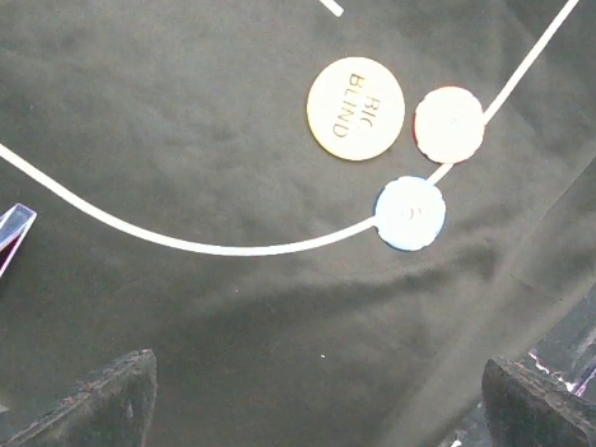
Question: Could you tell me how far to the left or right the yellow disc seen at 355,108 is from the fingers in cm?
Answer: 1.8 to the right

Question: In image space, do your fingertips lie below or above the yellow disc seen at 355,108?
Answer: below

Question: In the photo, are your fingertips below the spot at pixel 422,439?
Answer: no

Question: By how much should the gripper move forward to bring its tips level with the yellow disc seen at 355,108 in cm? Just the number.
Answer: 17.4

